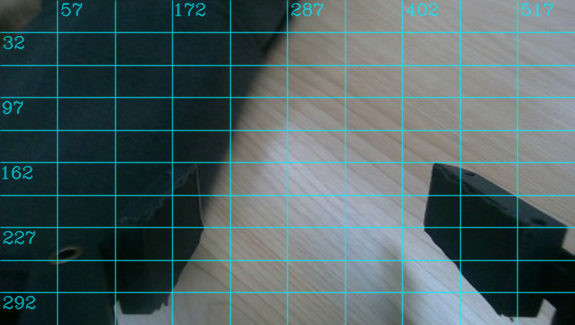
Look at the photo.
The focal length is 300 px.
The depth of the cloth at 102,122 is 11.9 cm.
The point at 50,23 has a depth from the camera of 13.9 cm.
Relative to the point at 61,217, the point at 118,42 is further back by 2.0 cm.
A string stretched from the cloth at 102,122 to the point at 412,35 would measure 19.2 cm.
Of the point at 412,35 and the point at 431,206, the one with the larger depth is the point at 412,35.
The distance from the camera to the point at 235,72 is 15.1 cm.
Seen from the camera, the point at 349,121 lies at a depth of 17.0 cm.
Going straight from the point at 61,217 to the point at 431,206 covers 13.1 cm.
